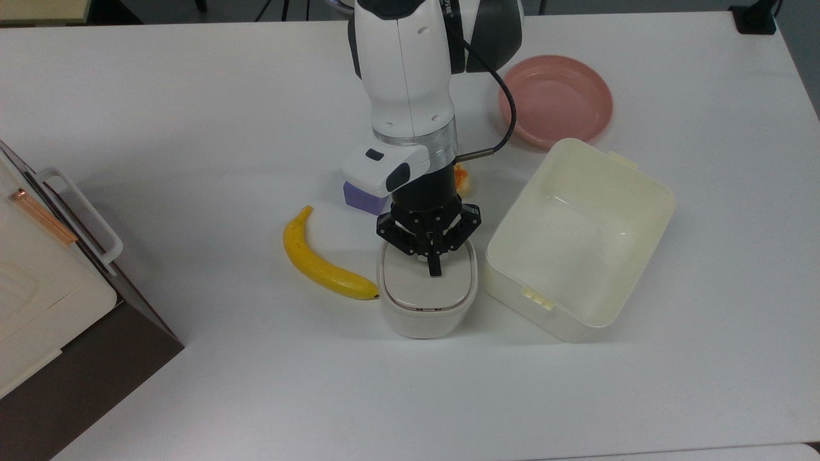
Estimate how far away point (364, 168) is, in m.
0.570
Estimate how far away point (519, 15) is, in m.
0.588
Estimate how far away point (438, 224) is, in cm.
66.7
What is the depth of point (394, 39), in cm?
49.9
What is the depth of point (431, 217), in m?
0.671
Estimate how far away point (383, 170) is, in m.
0.561
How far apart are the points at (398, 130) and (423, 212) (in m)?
0.110
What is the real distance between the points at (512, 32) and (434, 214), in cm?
21.6
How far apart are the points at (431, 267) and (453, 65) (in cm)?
25.2
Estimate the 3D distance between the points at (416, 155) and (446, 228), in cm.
14.0
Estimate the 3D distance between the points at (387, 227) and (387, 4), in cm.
27.1
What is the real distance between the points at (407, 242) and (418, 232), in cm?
2.9
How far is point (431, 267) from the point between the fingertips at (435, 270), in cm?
2.1
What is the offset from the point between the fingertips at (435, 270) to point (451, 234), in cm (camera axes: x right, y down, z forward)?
1.9, -4.8, -3.2
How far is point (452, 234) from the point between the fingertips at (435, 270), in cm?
6.2
